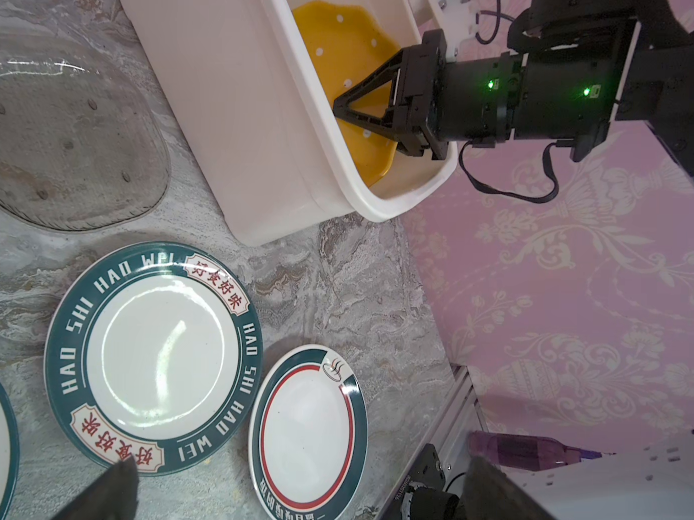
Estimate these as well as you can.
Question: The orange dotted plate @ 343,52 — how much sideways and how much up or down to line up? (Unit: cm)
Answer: Right: 4.3cm; up: 13.0cm

